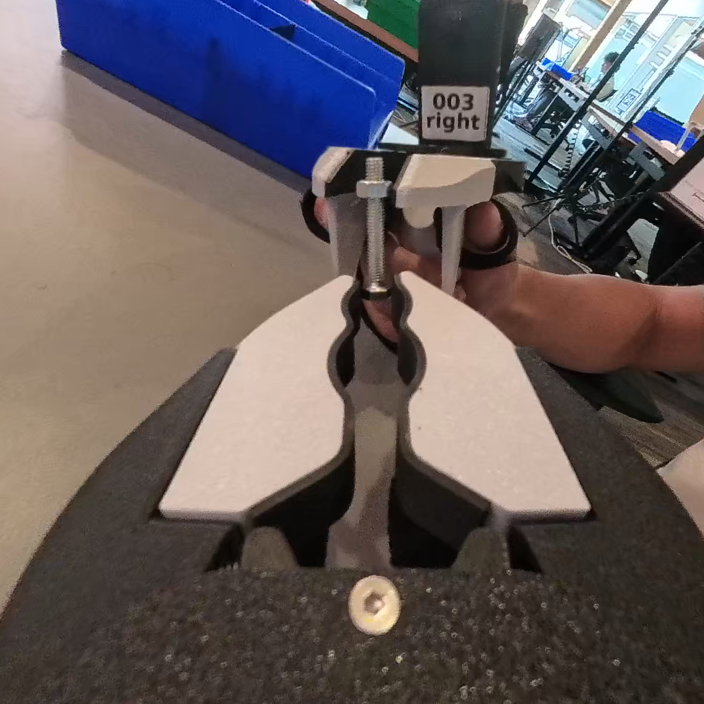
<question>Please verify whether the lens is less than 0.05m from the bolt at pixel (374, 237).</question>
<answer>no</answer>
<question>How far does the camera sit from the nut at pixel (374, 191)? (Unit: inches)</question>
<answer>5.0in</answer>
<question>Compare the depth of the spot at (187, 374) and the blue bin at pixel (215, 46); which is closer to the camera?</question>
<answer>the spot at (187, 374)</answer>
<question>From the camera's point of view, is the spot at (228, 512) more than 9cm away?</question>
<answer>no</answer>
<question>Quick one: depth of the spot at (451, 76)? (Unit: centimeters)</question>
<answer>21.9cm</answer>
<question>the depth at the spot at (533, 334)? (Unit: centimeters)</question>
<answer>36.1cm</answer>
